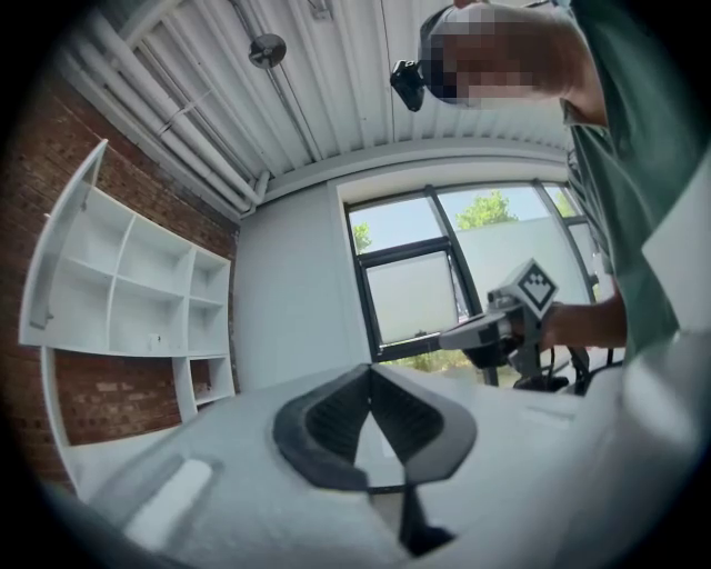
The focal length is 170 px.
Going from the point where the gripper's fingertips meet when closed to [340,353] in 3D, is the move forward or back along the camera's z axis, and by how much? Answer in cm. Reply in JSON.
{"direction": "forward", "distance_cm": 96.2}

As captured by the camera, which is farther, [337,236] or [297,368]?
[337,236]

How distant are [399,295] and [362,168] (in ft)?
4.09

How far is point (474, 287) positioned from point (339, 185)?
152.1 centimetres

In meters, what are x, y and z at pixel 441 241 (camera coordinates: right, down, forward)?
(0.710, -0.368, 1.424)

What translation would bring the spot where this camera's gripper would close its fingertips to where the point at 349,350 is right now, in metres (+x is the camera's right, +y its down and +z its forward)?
(-0.100, 0.402, 0.954)

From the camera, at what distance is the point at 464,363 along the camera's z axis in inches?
47.38

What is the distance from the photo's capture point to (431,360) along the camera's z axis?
4.093ft

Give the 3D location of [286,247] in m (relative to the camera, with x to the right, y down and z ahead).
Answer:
(-0.669, -0.303, 1.364)

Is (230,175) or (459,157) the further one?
(459,157)

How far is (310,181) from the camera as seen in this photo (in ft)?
4.71

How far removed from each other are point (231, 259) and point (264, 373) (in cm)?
110.2

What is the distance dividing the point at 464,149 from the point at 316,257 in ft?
5.92

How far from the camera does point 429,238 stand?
1.55m

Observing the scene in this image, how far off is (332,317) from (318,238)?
656 millimetres

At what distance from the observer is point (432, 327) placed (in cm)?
139.5

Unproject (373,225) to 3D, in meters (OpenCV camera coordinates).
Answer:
(0.108, -0.585, 1.663)

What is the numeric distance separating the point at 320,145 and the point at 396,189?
2.849 feet

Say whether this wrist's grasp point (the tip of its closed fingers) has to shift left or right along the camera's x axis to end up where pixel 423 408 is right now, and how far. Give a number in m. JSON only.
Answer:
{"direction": "right", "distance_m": 0.019}

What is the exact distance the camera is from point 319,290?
121.2 centimetres

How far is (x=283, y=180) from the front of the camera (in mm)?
1432

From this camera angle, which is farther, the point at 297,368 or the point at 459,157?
the point at 459,157

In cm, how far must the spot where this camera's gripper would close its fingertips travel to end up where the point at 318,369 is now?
114.7

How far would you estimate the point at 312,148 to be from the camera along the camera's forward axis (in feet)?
4.16

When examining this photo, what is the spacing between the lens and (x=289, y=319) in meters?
1.19
